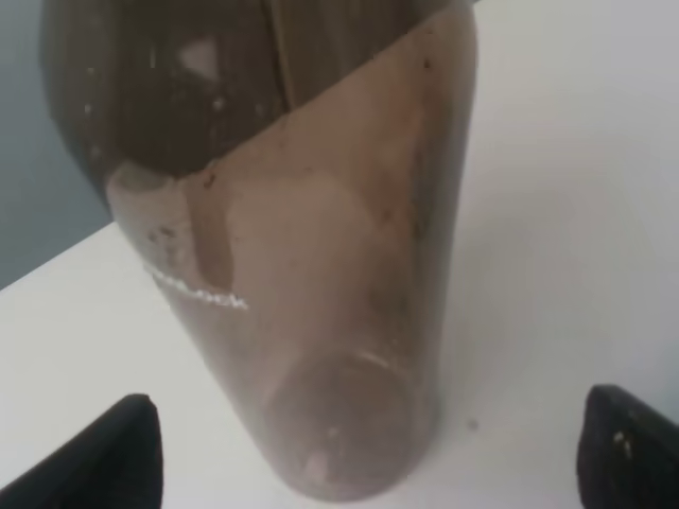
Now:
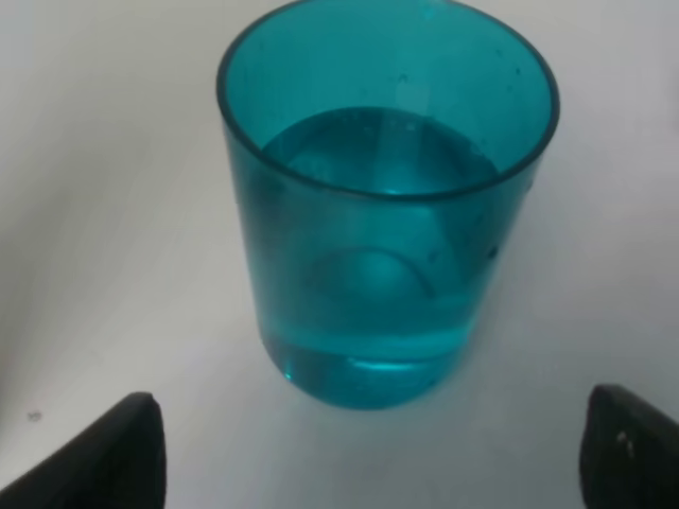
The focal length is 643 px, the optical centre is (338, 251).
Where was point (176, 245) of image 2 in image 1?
[593, 322]
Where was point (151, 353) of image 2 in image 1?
[569, 422]
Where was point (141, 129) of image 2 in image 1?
[564, 195]
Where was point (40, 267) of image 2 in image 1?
[476, 311]
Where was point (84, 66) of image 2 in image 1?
[513, 118]
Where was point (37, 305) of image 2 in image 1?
[473, 346]
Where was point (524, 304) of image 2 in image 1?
out of view
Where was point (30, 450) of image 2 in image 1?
[469, 474]
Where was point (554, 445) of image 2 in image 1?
out of view
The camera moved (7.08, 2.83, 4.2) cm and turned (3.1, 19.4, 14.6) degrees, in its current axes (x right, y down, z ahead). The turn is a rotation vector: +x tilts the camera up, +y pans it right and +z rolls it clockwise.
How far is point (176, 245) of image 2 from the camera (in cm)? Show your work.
Same point in image 1: (593, 322)
Lens distortion: small
With the camera's turn undone = (593, 322) rotated by (-3.1, -19.4, -14.6) degrees = (379, 315)
Disparity in x = 379 − 176 = 203 px
Pixels from centre = 379 − 338 = 41 px
Depth = (focal length × move right − pixels from centre × move ahead) / disparity = (643 × 7.08 − 41 × 4.2) / 203 = (4552.44 − 172.2) / 203 = 4380.24 / 203 = 21.6 cm
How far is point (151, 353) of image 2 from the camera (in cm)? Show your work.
Same point in image 1: (569, 422)
Lens distortion: small
With the camera's turn undone = (569, 422) rotated by (-3.1, -19.4, -14.6) degrees = (383, 413)
Disparity in x = 383 − 151 = 232 px
Pixels from centre = 383 − 338 = 45 px
Depth = (focal length × move right − pixels from centre × move ahead) / disparity = (643 × 7.08 − 45 × 4.2) / 232 = (4552.44 − 189) / 232 = 4363.44 / 232 = 18.8 cm
